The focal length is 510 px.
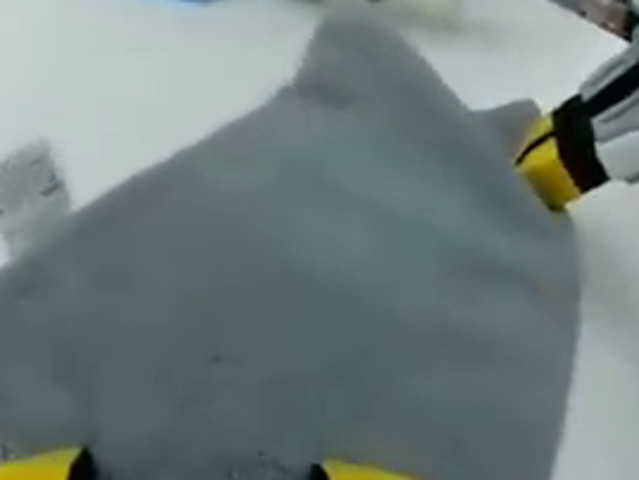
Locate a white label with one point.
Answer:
[22,187]

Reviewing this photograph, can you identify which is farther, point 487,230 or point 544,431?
point 487,230

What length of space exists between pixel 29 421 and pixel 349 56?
21.4 cm

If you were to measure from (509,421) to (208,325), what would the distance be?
0.106 m

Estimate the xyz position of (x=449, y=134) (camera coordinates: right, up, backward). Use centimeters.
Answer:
(6.4, 4.9, -23.5)

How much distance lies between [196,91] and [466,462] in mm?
251

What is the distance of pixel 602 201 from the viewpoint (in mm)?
318

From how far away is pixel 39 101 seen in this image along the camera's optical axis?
25.1cm

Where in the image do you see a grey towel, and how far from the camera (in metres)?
[294,299], 0.160 metres

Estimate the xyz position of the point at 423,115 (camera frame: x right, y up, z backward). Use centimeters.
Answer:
(5.2, 5.9, -23.6)

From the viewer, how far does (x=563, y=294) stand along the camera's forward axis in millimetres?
215

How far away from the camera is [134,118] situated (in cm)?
25.5

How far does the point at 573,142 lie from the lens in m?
0.223

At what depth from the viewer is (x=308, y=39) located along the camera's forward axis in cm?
42.1

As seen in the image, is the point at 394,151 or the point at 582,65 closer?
the point at 394,151

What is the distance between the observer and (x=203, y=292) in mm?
151

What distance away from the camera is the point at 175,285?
0.493 feet

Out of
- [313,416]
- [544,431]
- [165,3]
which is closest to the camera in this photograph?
[313,416]

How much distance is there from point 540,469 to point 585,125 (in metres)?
0.156
